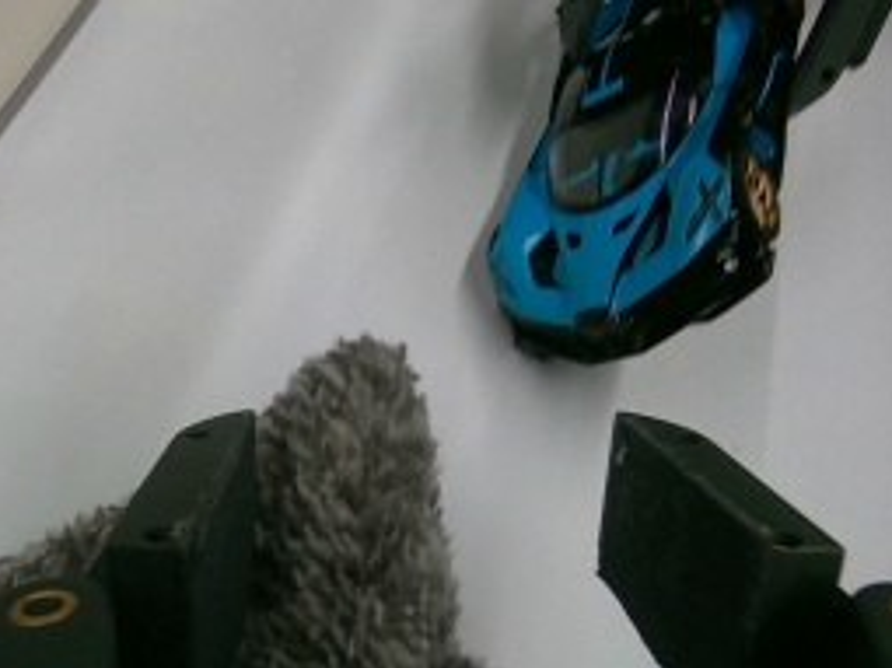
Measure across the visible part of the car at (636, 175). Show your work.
Actual size ≈ 6.1 cm
Opposite edges: (529, 163), (779, 191)
Size in the image = √((779 − 529)² + (191 − 163)²) = 252 px
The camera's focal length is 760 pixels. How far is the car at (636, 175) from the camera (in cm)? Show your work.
Depth = focal length × actual size ÷ size in the image = 760 × 6.1 ÷ 252 = 18.4 cm
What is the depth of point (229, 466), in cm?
8.9
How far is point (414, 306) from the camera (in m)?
0.21
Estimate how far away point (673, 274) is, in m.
0.17
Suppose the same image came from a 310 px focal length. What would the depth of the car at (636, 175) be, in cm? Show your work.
Depth = focal length × actual size ÷ size in the image = 310 × 6.1 ÷ 252 = 7.5 cm
